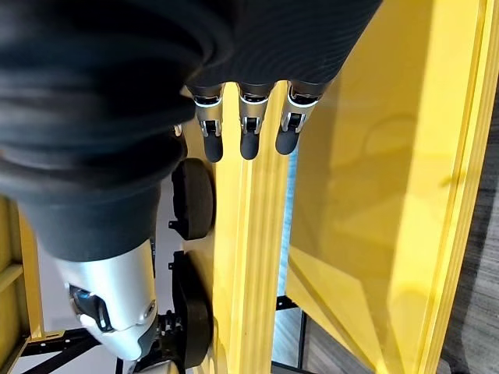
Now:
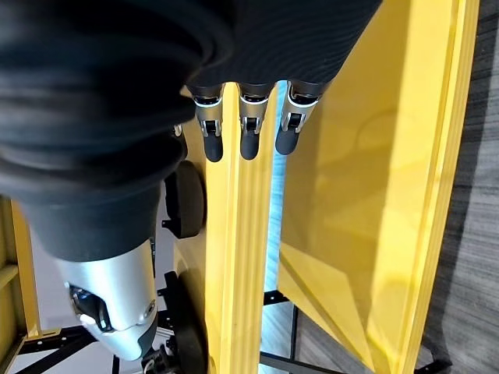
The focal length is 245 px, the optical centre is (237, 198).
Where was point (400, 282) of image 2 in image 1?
[419, 292]
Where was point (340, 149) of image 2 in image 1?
[354, 150]
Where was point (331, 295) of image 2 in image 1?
[343, 303]
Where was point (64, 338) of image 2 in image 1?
[67, 340]
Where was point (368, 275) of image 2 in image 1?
[384, 283]
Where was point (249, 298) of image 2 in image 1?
[261, 307]
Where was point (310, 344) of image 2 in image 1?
[319, 352]
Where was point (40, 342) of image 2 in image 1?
[43, 344]
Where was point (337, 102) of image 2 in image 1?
[352, 101]
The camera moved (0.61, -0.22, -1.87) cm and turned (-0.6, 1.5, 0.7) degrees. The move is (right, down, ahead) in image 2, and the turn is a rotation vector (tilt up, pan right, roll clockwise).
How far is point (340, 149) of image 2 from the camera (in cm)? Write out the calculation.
Same point in image 1: (354, 150)
Lens distortion: small
With the camera's turn undone = (354, 150) rotated by (0.6, -1.5, -0.7) degrees = (346, 147)
Parallax in x = 346 - 340 = 6 px, too small to triangulate
Depth by eye: about 54.1 cm
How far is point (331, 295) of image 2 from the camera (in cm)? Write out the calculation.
Same point in image 1: (343, 303)
Lens distortion: small
With the camera's turn undone = (343, 303) rotated by (0.6, -1.5, -0.7) degrees = (336, 298)
Parallax in x = 336 - 331 = 5 px, too small to triangulate
Depth by eye: about 59.8 cm
